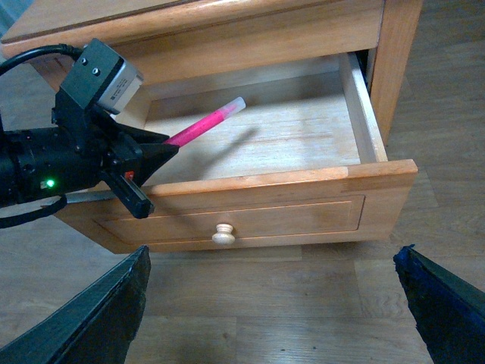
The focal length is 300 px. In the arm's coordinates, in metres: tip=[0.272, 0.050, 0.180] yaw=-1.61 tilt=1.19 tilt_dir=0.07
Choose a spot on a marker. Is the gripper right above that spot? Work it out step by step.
Marker: at (208, 123)
Going straight down, the gripper lands: below the picture
Gap right in the picture ≈ -0.086 m
Gap up in the picture ≈ 0.238 m
Picture right, in the arm's axes = (cos(yaw), sin(yaw)) = (cos(-1.61), sin(-1.61)) = (-0.039, -0.999)
Picture up, in the arm's axes = (-sin(yaw), cos(yaw)) = (0.999, -0.039)
Move = gap right × picture right + gap up × picture up = -0.086 × (-0.039, -0.999) + 0.238 × (0.999, -0.039) = (0.241, 0.077) m
New position = tip + move = (0.272, 0.050) + (0.241, 0.077) = (0.513, 0.127) m
Length of the move = √(0.241² + 0.077²) = 0.253 m
Lined up (within 0.02 m)? 0.253 ≥ 0.02, so no
